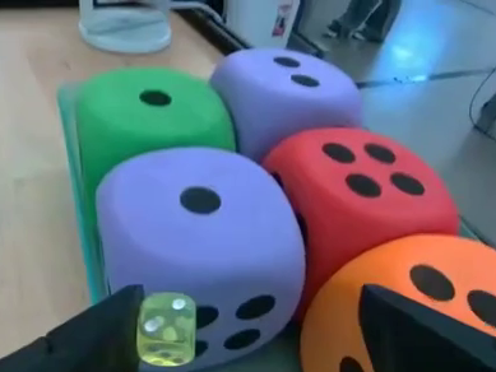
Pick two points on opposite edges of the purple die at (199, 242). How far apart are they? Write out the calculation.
Actual size ~ 10.2 cm
Edges: (164, 150), (241, 354)
Size in pixels = sqrt((241 - 164)**2 + (354 - 150)**2) = 218 px
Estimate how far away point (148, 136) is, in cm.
20.0
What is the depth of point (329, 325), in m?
0.175
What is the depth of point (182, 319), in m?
0.097
